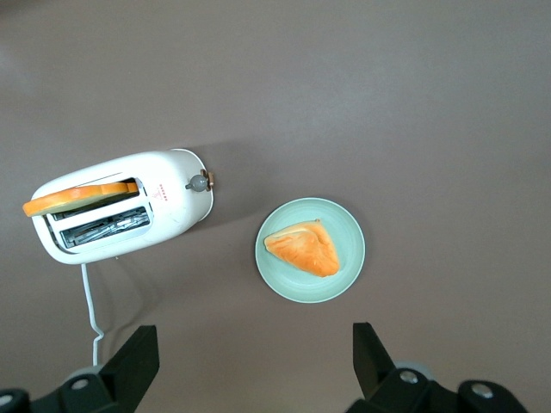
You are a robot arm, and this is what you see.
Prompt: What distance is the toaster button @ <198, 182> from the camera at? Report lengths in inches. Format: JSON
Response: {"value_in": 18.3}

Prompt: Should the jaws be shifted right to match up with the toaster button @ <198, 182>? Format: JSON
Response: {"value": false}

